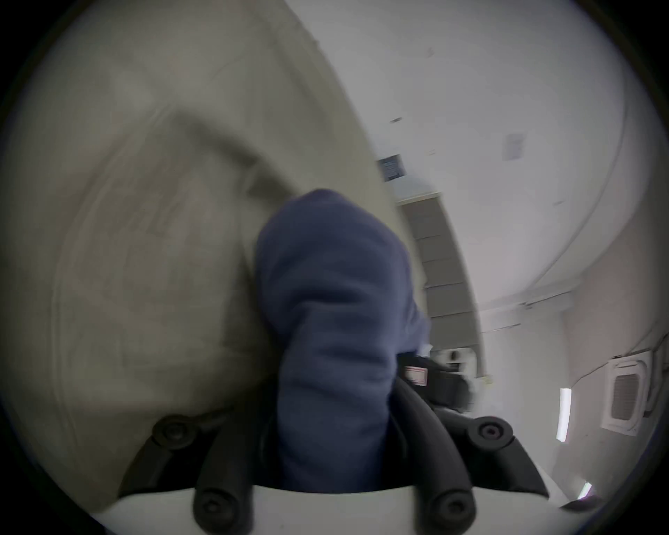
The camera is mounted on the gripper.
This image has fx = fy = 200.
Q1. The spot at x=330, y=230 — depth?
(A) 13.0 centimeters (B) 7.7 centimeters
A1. (B) 7.7 centimeters

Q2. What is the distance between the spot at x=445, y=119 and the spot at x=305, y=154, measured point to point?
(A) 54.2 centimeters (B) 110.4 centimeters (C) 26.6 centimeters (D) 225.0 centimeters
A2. (B) 110.4 centimeters

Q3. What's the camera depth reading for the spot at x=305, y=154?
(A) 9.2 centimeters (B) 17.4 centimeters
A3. (B) 17.4 centimeters

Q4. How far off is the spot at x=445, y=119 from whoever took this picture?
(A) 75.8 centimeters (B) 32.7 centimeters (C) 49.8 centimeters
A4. (A) 75.8 centimeters

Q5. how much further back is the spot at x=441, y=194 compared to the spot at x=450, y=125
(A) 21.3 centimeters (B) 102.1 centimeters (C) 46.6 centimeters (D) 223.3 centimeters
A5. (C) 46.6 centimeters

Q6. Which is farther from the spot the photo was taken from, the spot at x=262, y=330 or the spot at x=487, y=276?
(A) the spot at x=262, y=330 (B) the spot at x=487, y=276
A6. (B) the spot at x=487, y=276

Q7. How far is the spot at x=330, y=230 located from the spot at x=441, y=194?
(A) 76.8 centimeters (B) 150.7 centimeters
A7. (B) 150.7 centimeters

